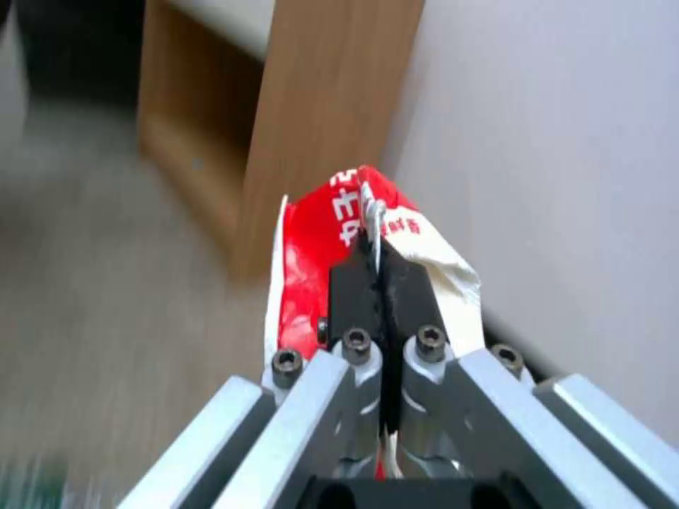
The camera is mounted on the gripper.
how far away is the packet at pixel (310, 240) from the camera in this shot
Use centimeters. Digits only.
17.1
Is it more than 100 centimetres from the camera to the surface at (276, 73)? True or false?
false
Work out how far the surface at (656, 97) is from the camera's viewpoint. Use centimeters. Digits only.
50.4
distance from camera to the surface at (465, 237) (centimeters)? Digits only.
68.5
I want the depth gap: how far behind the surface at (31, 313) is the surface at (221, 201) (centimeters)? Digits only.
23.3
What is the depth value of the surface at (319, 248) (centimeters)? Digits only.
17.0
